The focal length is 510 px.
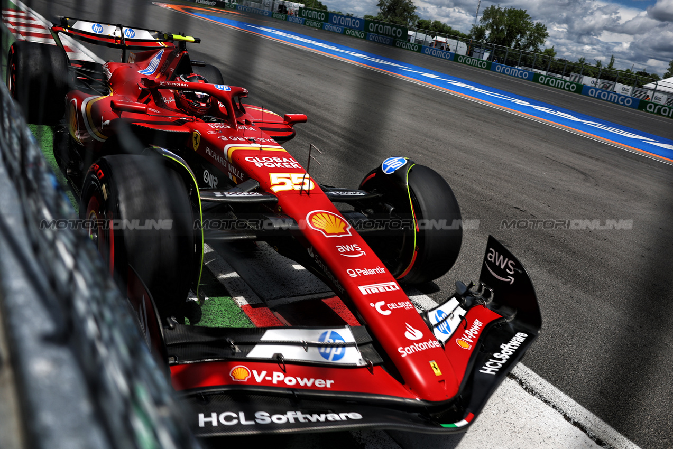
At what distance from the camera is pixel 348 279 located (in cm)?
258

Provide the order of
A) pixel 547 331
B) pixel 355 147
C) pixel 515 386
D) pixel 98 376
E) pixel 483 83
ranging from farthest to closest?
pixel 483 83, pixel 355 147, pixel 547 331, pixel 515 386, pixel 98 376

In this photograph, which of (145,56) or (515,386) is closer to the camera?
(515,386)

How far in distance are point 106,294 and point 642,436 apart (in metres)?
2.82

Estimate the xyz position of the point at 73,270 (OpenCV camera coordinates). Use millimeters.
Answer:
(-267, 46, 515)

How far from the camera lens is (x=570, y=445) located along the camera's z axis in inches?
93.4

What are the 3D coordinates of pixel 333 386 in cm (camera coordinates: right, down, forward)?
(-1, 66, 207)

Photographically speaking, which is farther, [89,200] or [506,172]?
[506,172]

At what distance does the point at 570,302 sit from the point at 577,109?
1480 centimetres

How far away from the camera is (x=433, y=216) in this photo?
128 inches

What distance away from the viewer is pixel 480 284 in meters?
3.11

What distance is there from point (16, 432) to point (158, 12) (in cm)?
2471

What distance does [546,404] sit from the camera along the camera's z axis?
2611 millimetres

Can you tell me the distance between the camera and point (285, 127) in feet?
13.9

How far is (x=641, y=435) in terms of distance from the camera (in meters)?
2.52

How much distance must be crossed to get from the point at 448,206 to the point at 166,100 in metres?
2.43

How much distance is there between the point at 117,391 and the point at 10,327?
11 centimetres

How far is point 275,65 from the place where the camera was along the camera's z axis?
1335 centimetres

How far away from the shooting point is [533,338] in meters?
2.69

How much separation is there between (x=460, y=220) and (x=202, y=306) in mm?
1711

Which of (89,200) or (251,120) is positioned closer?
(89,200)

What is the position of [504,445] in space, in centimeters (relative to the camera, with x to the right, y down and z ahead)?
(77, 101, 231)

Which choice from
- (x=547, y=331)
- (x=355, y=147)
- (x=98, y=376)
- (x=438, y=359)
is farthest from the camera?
(x=355, y=147)
